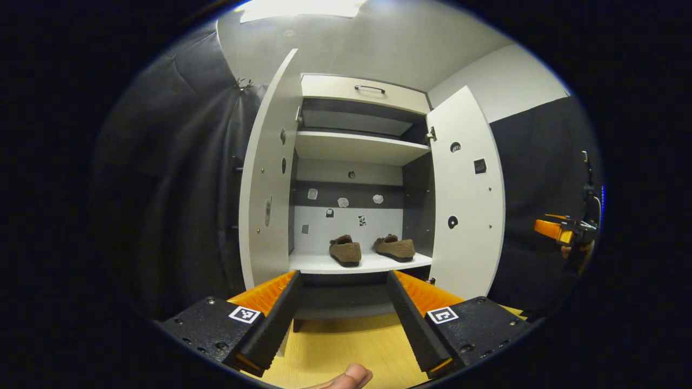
Who's farther from the camera here, the spot at 206,132 or the spot at 465,128? Answer in JSON.
Answer:
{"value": "spot at 206,132"}
Report the depth value at the spot at 466,262. Use mm. Answer in JSON.
Answer:
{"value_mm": 334}
How far away does the spot at 428,199 sit from the point where this was shot? Use mm. Answer in JSON.
Answer:
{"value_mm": 565}
How far into the scene is the spot at 368,202, counting from the camera? Use mm. Answer in JSON.
Answer:
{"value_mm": 752}
what depth is the spot at 367,229 at
Use mm. Answer in JSON.
Answer:
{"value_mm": 747}
What's the distance to the spot at 407,123 from the camera position? Use mm. Answer in JSON.
Answer:
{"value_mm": 648}
